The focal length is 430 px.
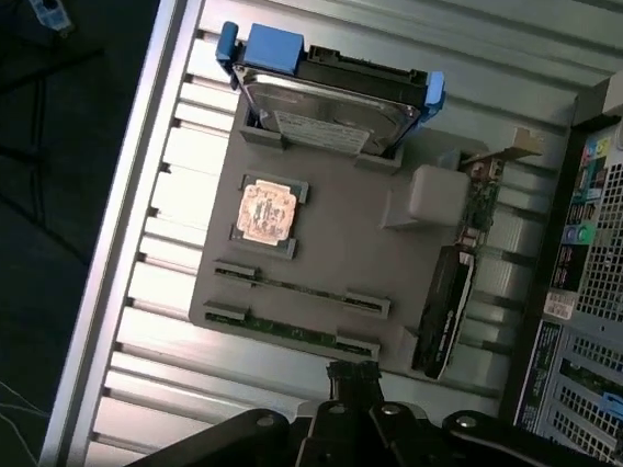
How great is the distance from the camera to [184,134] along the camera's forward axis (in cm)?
37.5

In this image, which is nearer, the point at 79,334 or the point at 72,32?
the point at 79,334

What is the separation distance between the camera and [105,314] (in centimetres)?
37.8

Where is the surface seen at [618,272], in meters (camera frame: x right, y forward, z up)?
(0.203, 0.277, -0.026)

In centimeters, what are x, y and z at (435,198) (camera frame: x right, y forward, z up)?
(6.6, 22.7, 1.8)

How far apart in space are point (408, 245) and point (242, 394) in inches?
7.53

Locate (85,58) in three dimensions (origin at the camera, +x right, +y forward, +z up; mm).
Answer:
(-638, 1223, 494)

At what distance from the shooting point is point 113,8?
4.048 ft

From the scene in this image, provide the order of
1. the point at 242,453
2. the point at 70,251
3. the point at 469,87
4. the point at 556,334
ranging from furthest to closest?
the point at 70,251, the point at 469,87, the point at 556,334, the point at 242,453

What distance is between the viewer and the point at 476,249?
11.52 inches

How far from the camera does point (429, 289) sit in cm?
33.7

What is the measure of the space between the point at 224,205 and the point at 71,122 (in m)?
1.084

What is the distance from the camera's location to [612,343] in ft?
0.880

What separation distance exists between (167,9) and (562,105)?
35.5cm

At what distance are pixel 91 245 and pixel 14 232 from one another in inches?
8.97

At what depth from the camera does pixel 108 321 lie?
0.377 m

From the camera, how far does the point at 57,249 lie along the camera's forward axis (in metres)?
1.225

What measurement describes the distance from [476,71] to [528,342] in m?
0.235

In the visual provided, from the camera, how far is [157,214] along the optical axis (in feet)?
1.255

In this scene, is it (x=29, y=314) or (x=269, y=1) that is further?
(x=29, y=314)

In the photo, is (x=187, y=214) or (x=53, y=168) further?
(x=53, y=168)

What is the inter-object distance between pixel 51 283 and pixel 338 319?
1149mm

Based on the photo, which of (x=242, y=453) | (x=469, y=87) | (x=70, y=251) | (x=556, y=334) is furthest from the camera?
(x=70, y=251)
